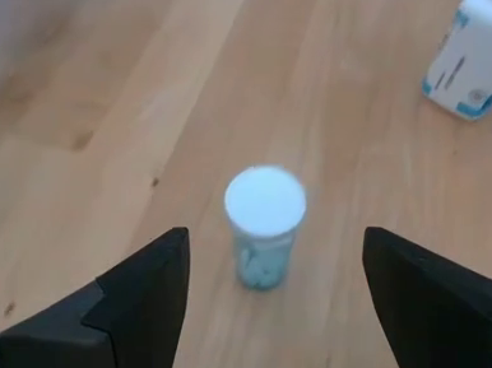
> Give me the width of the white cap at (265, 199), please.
about 2.6 centimetres
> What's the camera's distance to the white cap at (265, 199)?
about 13.4 centimetres
